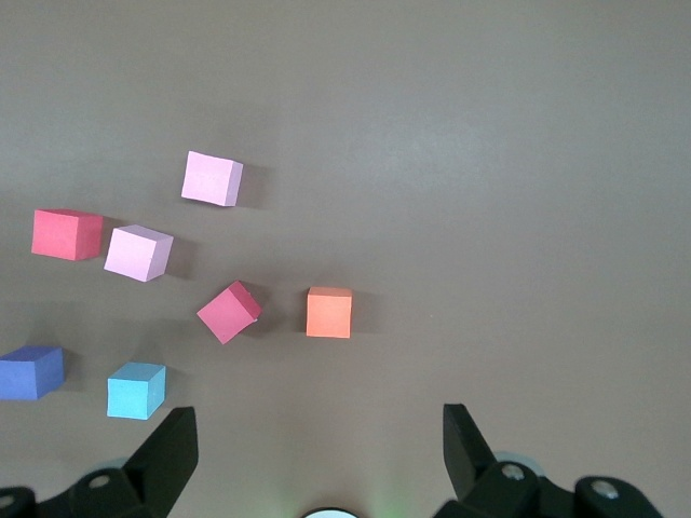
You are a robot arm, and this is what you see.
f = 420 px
If you stretched a string from point (x=415, y=100) straight to point (x=320, y=325), how long would it be? -> 34.8 cm.
Camera-to-point (x=377, y=362) range? -> 65.5 cm.
Can you estimate how far point (x=398, y=336) is from point (x=377, y=362)? -> 5.4 cm.
distance from point (x=599, y=204) to point (x=207, y=56)? -> 61.2 cm.
does the camera sit more than 20 cm from point (x=415, y=100)
(Y/N) -> Y.
Looking at this photo, what's the depth of point (x=320, y=325)? -> 58.6 cm.
depth of point (x=599, y=204) -> 62.0 cm.
